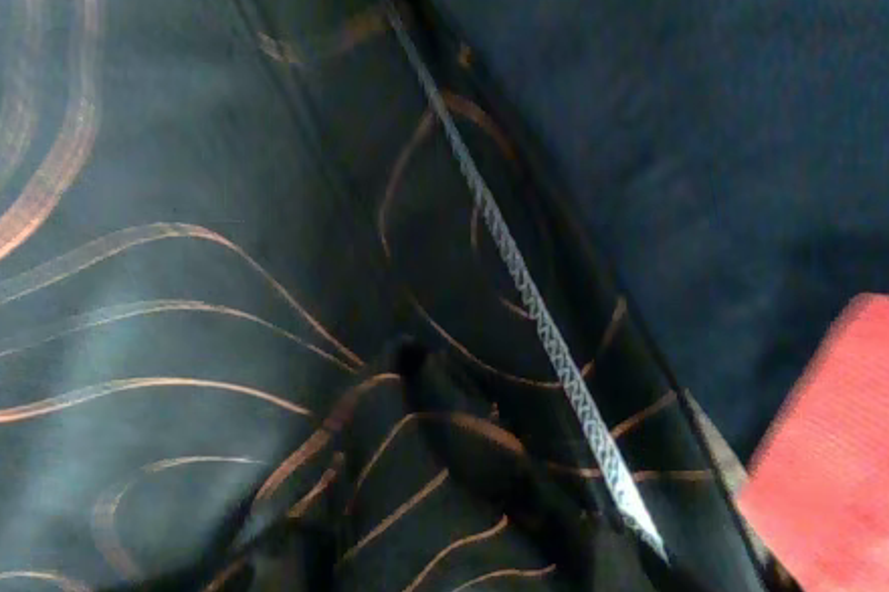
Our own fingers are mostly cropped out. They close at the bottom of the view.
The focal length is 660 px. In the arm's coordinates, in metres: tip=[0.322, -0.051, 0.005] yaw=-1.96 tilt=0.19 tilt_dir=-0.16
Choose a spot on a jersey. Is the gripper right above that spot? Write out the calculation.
Jersey: at (774, 148)
Spot straight below the gripper: (444, 549)
Offset right in the image ≈ 0.043 m
Offset up in the image ≈ 0.060 m
Image right, in the arm's axes = (cos(yaw), sin(yaw)) = (cos(-1.96), sin(-1.96)) = (-0.379, -0.925)
Image up, in the arm's axes = (-sin(yaw), cos(yaw)) = (0.925, -0.379)
Move = offset right × image right + offset up × image up = 0.043 × (-0.379, -0.925) + 0.060 × (0.925, -0.379) = (0.039, -0.063) m
Target = tip + move = (0.322, -0.051) + (0.039, -0.063) = (0.361, -0.114) m
Distance to move = √(0.039² + (-0.063)²) = 0.074 m
Lined up (within 0.02 m)? 0.074 ≥ 0.02, so no
